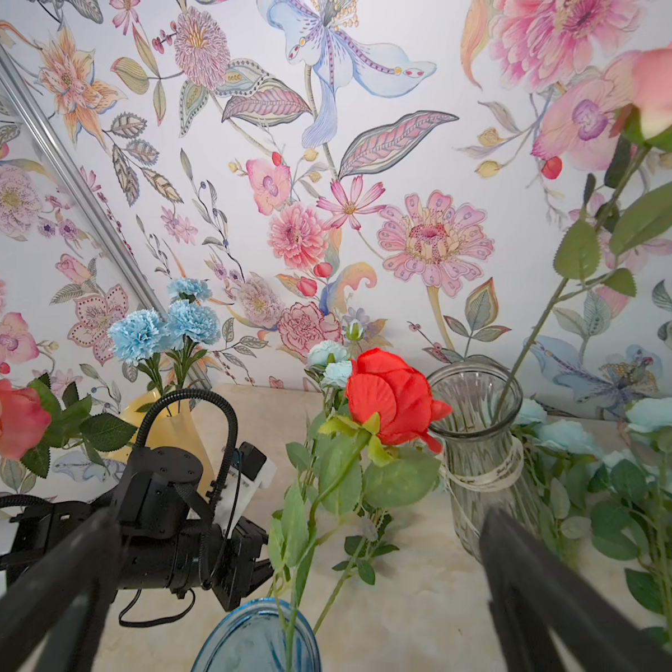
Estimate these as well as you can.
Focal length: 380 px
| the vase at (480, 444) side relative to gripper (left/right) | right |
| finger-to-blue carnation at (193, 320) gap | 396 mm |
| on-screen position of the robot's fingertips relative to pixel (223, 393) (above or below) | below |
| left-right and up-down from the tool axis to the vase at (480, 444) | right by 164 mm, down by 158 mm |
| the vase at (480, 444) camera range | 343 mm |
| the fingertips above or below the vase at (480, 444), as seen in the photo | below |
